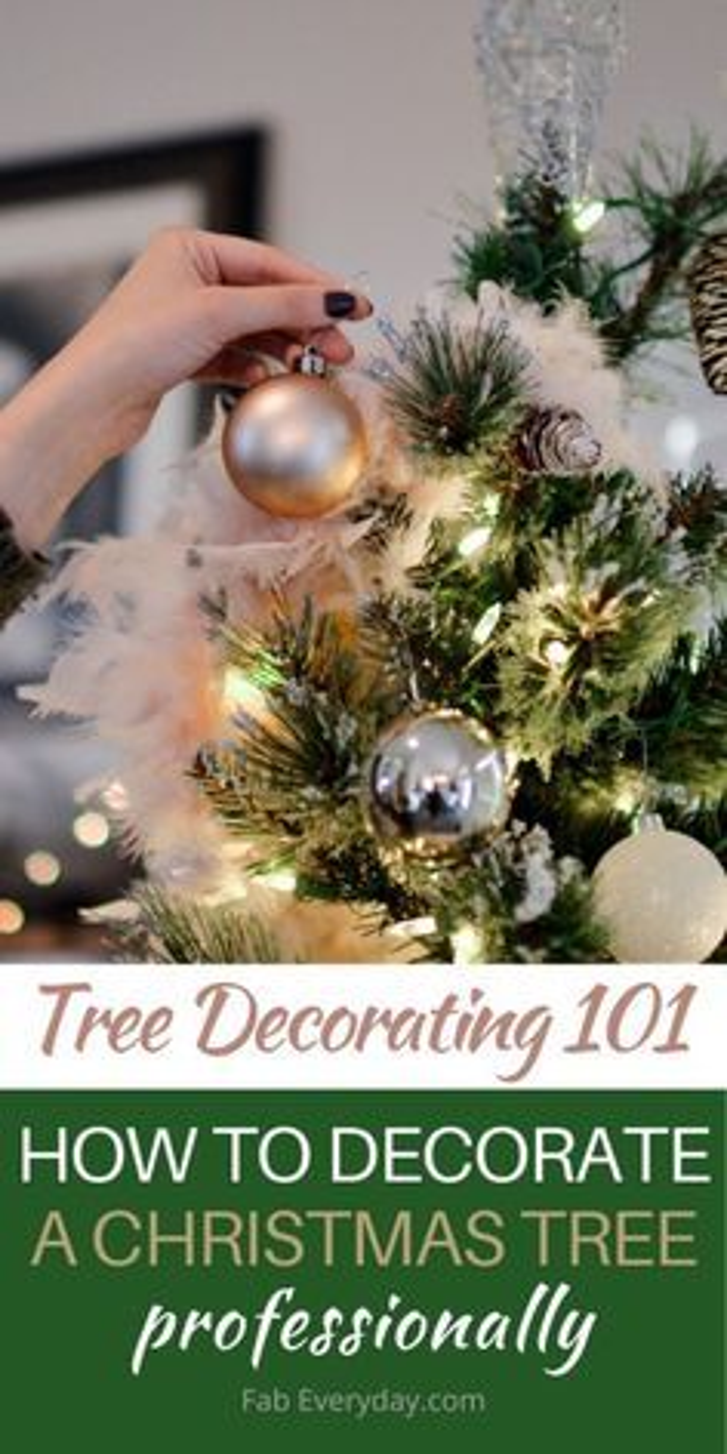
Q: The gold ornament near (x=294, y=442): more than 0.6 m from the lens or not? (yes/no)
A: Yes.
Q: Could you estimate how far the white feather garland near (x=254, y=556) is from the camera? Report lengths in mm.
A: Somewhere near 1210 mm.
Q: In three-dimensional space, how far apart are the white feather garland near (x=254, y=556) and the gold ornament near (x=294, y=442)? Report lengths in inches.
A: They're about 2.5 in apart.
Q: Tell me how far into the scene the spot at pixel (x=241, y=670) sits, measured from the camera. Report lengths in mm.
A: It's 1210 mm away.
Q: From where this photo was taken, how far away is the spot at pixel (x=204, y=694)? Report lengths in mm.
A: That's 1245 mm.
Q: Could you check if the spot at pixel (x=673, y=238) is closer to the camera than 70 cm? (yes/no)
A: No.
